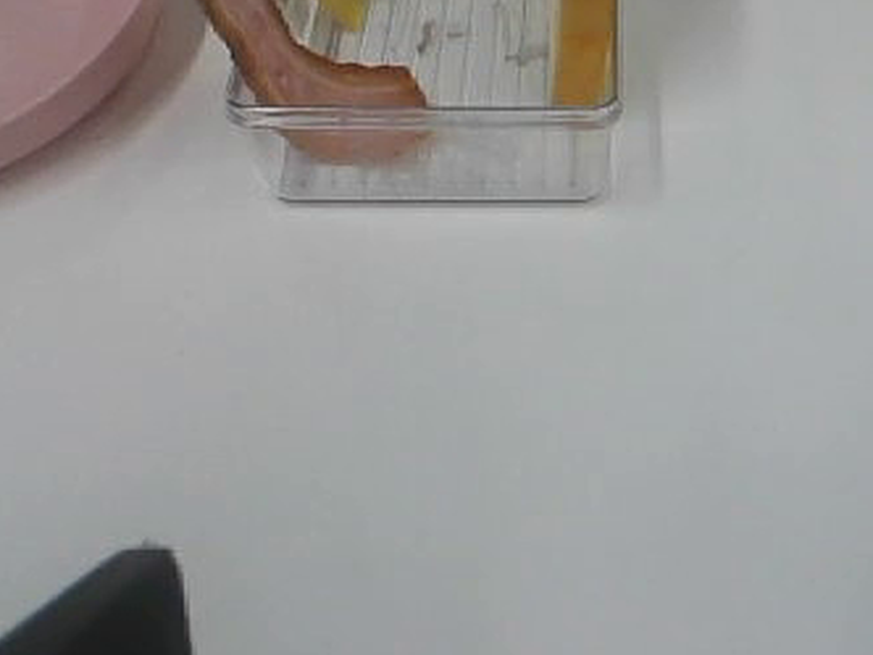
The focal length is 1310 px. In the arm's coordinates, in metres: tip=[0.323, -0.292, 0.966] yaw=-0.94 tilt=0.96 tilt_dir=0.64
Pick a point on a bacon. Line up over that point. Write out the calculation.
Bacon: pixel (280, 69)
Spot straight below the gripper: below the image
Offset right in the image ≈ -0.107 m
Offset up in the image ≈ 0.271 m
Image right, in the arm's axes = (cos(yaw), sin(yaw)) = (cos(-0.94), sin(-0.94)) = (0.590, -0.808)
Image up, in the arm's axes = (-sin(yaw), cos(yaw)) = (0.808, 0.590)
Move = offset right × image right + offset up × image up = -0.107 × (0.590, -0.808) + 0.271 × (0.808, 0.590) = (0.156, 0.246) m
New position = tip + move = (0.323, -0.292) + (0.156, 0.246) = (0.479, -0.046) m
Length of the move = √(0.156² + 0.246²) = 0.291 m
Lined up already (within 0.02 m)? 0.291 ≥ 0.02, so no
